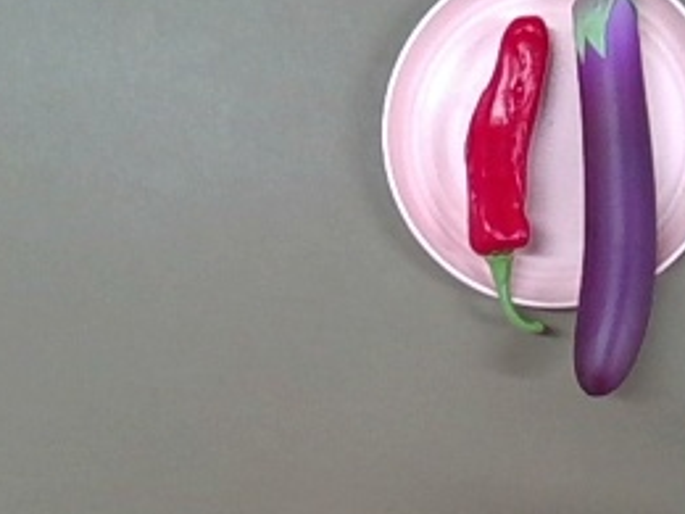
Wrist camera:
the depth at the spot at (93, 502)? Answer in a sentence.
The spot at (93, 502) sits about 0.65 m away.
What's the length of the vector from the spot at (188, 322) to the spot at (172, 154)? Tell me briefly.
approx 0.10 m
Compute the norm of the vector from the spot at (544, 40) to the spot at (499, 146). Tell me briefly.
Roughly 0.07 m in a straight line.
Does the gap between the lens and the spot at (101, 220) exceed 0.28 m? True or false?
True.
